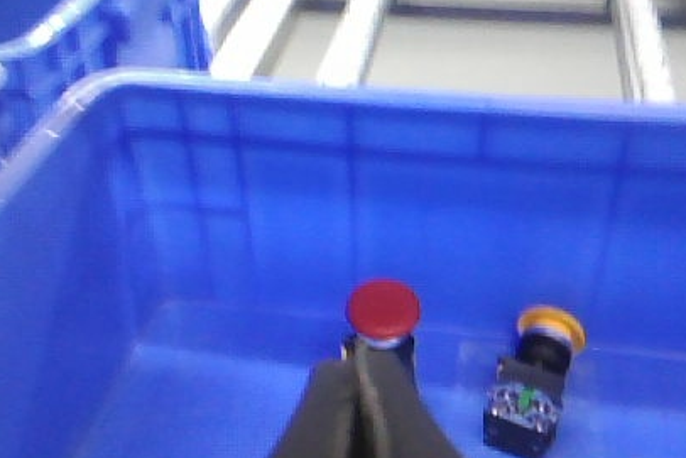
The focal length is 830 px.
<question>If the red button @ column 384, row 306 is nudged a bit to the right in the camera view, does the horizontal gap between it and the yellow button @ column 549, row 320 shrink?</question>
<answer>yes</answer>
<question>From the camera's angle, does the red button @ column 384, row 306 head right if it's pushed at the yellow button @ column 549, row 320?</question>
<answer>yes</answer>
